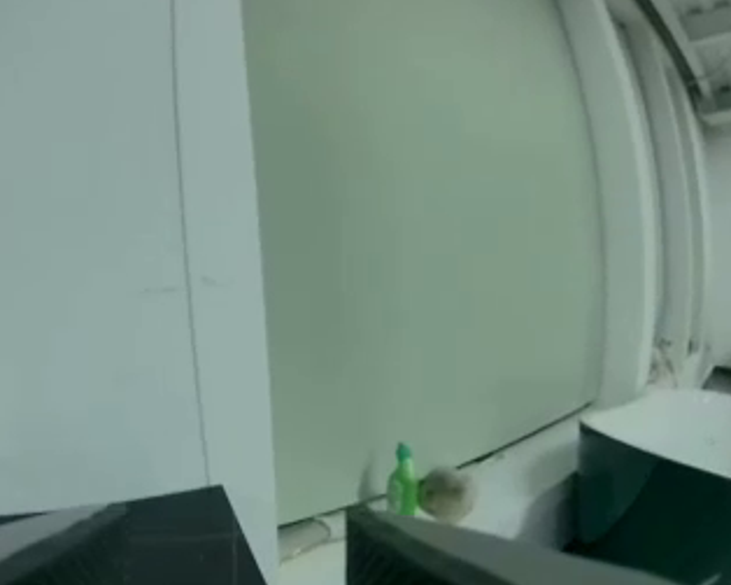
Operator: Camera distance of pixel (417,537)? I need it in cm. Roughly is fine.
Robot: 7
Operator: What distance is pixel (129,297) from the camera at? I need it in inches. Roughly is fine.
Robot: 13
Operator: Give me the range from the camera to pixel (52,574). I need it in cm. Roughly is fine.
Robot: 3
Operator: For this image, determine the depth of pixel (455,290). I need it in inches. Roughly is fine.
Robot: 36
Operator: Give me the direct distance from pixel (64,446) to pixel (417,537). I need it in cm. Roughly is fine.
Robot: 42
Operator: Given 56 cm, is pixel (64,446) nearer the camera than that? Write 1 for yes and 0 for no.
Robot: 1
